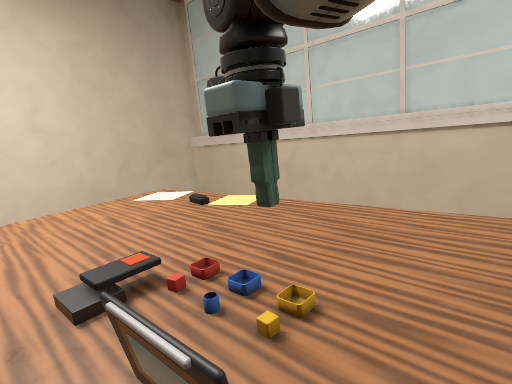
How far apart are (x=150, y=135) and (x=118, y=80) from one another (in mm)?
844

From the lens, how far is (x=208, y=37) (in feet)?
14.123

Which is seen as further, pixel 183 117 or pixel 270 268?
pixel 183 117

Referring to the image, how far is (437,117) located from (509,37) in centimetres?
70.1

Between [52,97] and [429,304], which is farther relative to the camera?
[52,97]

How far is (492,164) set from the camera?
2449 millimetres

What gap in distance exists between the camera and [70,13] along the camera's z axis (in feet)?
12.030

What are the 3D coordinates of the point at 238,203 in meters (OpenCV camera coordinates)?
(-0.082, 0.054, 1.409)

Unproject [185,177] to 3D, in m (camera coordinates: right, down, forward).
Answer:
(-1.181, -0.243, 5.031)

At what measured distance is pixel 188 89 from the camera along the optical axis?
16.343 ft

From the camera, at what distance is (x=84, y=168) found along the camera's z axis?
12.716ft

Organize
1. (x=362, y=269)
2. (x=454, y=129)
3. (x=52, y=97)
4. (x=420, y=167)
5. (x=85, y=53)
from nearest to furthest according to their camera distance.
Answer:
(x=362, y=269), (x=454, y=129), (x=420, y=167), (x=52, y=97), (x=85, y=53)

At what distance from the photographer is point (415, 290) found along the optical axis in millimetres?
560

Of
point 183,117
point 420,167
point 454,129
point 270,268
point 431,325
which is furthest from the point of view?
point 183,117

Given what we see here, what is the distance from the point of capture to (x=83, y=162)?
3863 millimetres

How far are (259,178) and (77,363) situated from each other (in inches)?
16.20

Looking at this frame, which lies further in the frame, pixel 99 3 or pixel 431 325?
pixel 99 3

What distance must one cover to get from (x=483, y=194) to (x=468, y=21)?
1400 mm

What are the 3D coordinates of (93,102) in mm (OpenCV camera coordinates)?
(-2117, -1166, 3913)

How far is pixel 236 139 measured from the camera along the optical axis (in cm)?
428.2

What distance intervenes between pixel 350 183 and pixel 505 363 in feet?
9.933

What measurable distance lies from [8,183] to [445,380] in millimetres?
4193

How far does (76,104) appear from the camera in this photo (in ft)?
12.363
